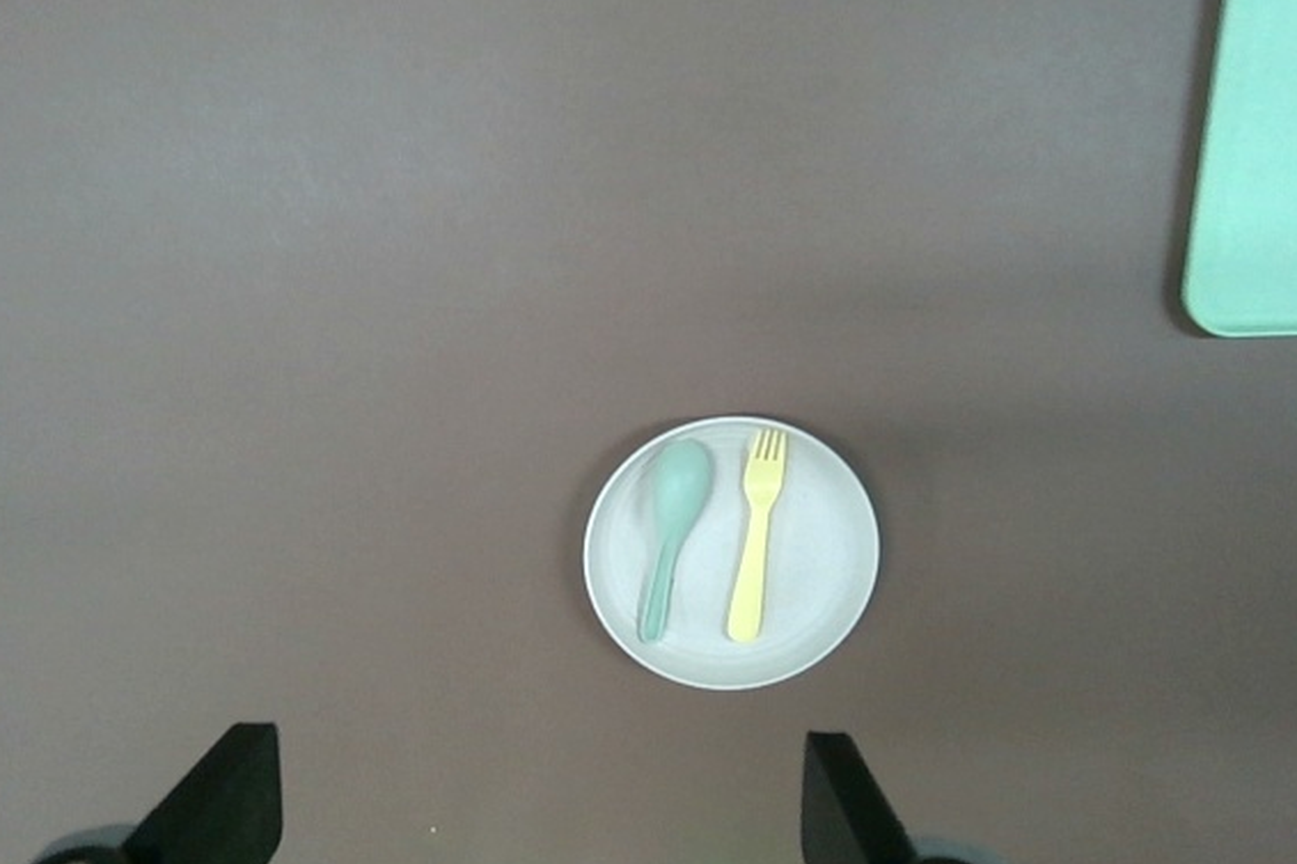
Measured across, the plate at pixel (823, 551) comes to 20.5 centimetres.
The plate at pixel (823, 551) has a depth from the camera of 62.4 centimetres.
